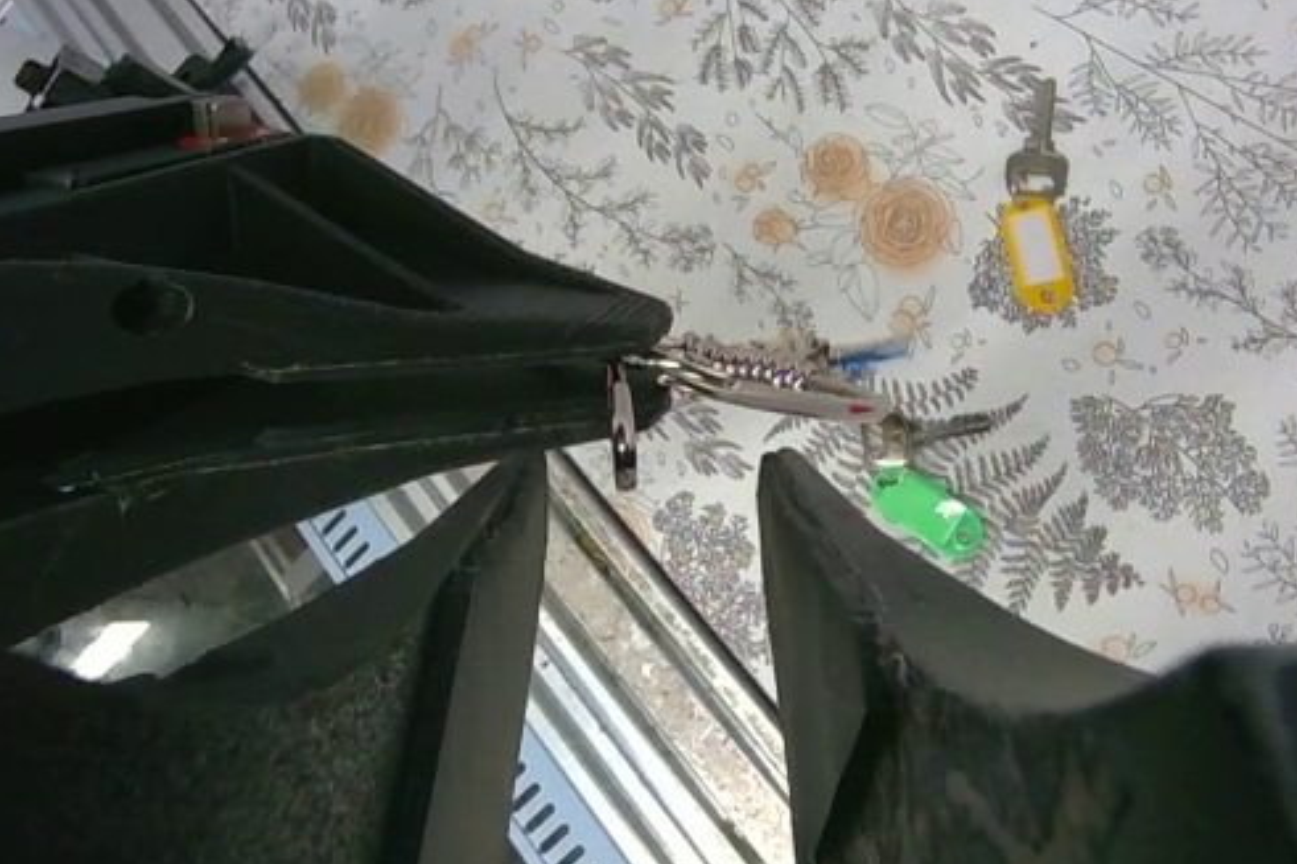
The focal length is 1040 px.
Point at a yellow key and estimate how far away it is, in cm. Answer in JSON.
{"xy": [1039, 260], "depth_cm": 42.4}
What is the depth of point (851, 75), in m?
0.466
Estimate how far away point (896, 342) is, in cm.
44.0
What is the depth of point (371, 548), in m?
0.508
